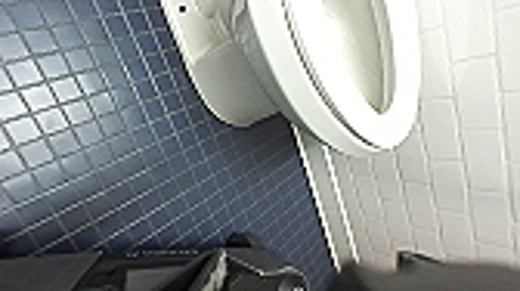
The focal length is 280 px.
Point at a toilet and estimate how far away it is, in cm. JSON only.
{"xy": [314, 60], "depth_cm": 40.6}
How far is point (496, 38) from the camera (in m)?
0.513
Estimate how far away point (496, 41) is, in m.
0.514
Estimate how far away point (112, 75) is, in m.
0.656
